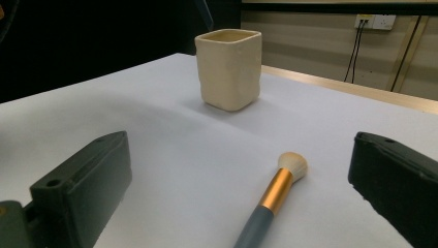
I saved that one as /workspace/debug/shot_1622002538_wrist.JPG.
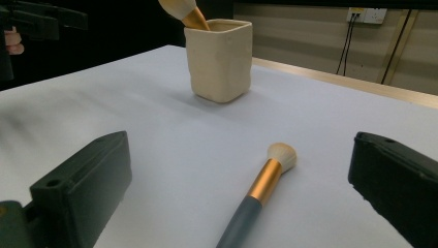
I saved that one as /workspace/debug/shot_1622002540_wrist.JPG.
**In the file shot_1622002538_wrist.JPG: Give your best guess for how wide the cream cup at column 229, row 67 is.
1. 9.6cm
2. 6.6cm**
1

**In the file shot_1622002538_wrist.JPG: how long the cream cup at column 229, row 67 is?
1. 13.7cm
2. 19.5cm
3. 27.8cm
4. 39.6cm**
1

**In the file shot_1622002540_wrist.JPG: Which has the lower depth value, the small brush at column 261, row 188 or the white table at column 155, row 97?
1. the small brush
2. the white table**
1

